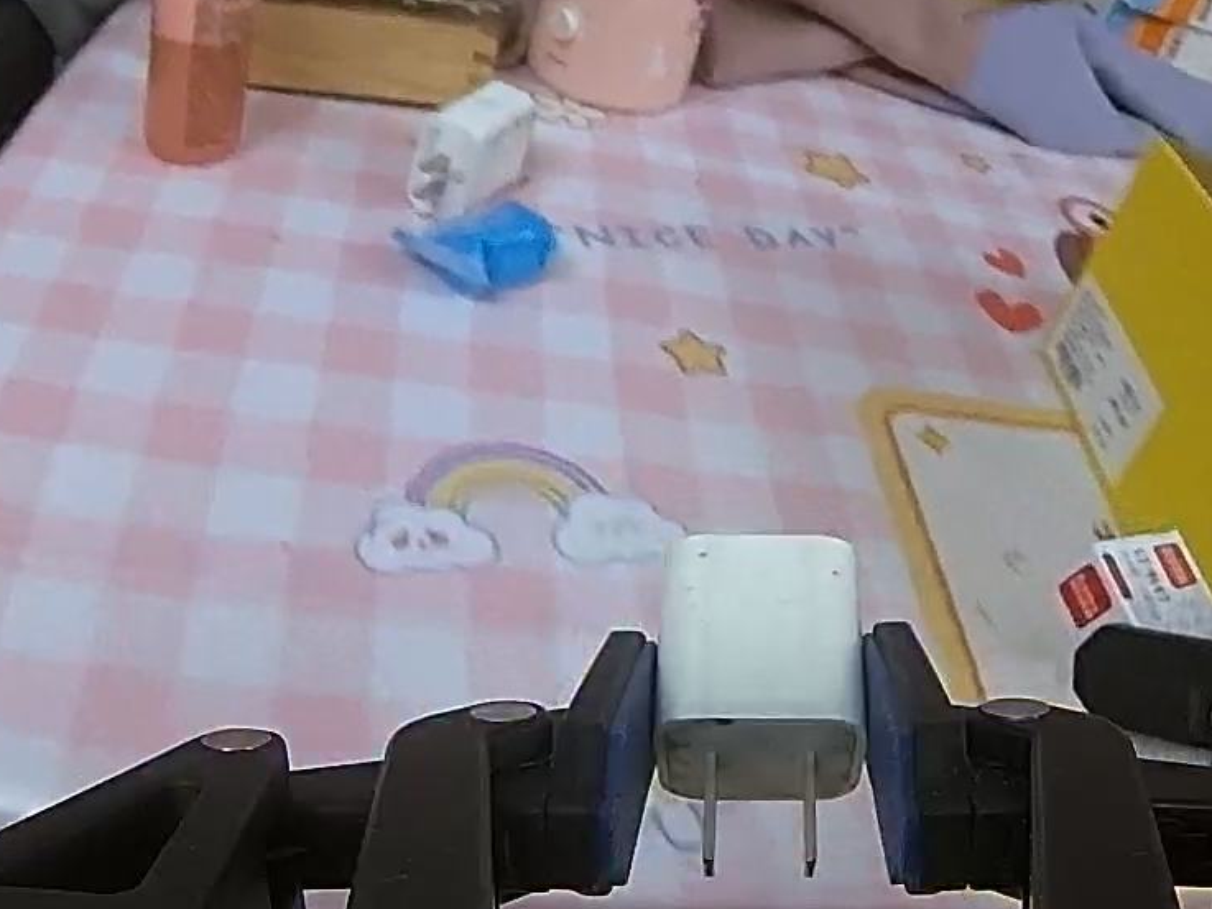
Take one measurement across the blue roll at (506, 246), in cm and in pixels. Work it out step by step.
Actual size ~ 5.3 cm
Edge pixels: (425, 269), (559, 232)
Size in the image = sqrt((559 - 425)**2 + (269 - 232)**2) = 139 px
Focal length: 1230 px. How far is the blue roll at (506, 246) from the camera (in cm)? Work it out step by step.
Distance = focal length * actual size / size in the image = 1230 * 5.3 / 139 = 46.9 cm
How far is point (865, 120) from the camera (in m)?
0.699
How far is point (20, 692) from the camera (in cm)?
26.4
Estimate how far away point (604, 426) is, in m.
0.421
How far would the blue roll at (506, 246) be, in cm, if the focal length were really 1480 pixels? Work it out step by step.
Distance = focal length * actual size / size in the image = 1480 * 5.3 / 139 = 56.4 cm
